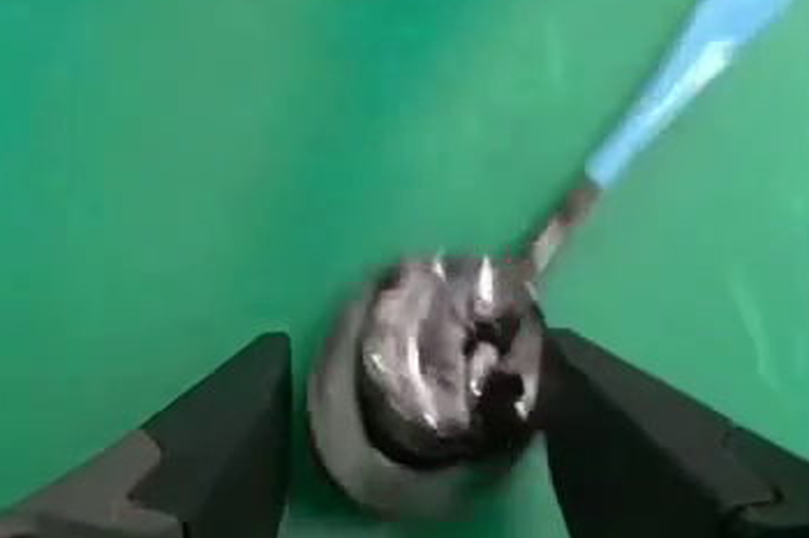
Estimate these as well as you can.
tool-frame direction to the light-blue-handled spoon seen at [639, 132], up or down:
up
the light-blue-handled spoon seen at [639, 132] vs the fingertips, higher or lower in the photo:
higher
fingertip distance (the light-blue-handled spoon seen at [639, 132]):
0.076 m
